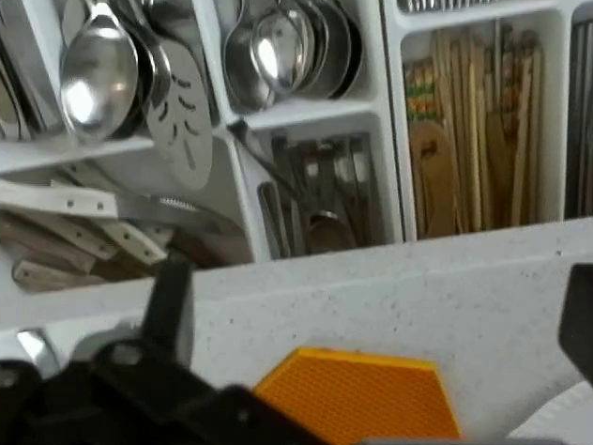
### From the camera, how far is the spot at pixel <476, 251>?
46 centimetres.

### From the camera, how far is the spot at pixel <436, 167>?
56 centimetres.

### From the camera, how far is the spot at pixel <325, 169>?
58 centimetres.

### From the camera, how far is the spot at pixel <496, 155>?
57 centimetres.

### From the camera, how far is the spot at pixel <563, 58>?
51 centimetres.

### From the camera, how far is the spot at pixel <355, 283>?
46 centimetres.

